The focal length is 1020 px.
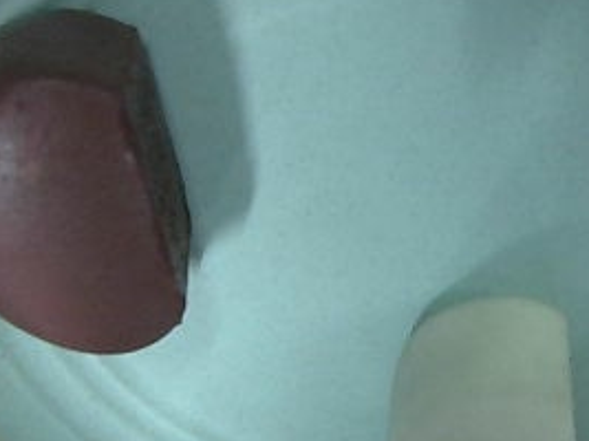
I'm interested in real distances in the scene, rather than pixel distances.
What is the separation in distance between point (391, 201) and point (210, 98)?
0.04 m

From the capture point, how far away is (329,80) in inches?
8.12

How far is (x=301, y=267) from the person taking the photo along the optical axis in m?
0.23

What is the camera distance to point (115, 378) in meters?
0.25

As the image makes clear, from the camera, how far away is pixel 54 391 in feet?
0.81

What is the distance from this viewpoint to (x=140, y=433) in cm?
25.9

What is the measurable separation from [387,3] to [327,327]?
0.08m

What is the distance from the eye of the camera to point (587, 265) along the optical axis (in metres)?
0.22

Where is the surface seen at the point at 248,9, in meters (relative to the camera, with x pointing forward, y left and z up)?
(0.201, 0.009, 0.041)

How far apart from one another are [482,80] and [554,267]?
0.05 meters

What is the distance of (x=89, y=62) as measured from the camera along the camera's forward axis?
0.605 feet

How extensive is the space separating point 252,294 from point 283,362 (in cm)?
2.0

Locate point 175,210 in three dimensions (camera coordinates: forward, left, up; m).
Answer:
(0.209, 0.023, 0.002)

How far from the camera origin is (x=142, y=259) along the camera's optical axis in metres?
0.20

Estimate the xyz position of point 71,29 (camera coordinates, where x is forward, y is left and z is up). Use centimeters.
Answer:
(19.3, 4.0, 3.5)

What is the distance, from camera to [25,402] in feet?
0.81

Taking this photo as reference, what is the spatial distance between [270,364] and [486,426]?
0.06 metres

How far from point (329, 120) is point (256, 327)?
0.06 meters
